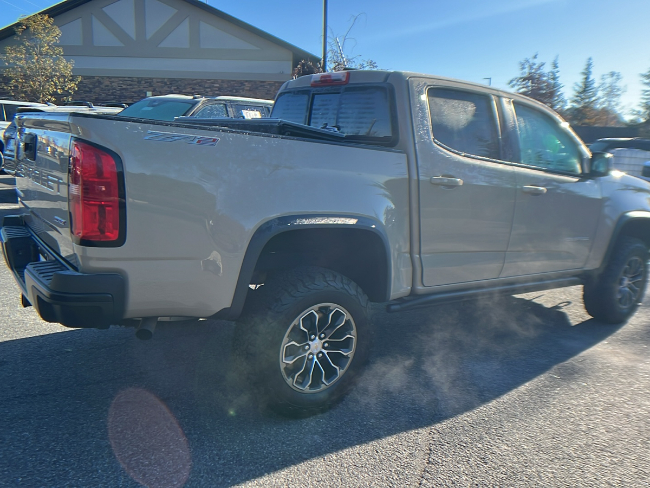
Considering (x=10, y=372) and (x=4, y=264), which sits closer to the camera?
(x=10, y=372)

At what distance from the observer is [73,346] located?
3878 millimetres

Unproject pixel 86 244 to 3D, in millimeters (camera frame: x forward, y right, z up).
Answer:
(2399, -1063, -1)

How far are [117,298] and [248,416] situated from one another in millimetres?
1071

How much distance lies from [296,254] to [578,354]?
251 centimetres

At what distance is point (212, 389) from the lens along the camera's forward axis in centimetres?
333

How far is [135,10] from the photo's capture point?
25145 millimetres

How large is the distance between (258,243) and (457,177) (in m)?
1.53

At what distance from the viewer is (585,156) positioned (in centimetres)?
455

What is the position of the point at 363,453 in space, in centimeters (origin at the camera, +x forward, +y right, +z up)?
(275, 20, -107)

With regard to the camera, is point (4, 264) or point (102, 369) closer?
point (102, 369)

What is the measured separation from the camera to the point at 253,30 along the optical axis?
2522 centimetres

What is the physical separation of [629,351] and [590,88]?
4314 centimetres

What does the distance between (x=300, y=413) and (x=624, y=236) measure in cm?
366

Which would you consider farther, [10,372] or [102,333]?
[102,333]

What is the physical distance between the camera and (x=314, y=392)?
10.00ft

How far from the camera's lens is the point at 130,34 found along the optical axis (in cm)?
2530

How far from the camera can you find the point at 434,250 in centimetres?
353

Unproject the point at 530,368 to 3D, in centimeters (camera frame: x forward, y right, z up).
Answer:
(389, 148, -90)

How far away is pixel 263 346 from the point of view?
110 inches

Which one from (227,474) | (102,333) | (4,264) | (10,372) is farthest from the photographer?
(4,264)

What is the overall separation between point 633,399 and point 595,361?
2.06ft

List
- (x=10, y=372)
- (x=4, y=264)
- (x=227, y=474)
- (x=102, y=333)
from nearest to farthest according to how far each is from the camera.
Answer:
(x=227, y=474) < (x=10, y=372) < (x=102, y=333) < (x=4, y=264)
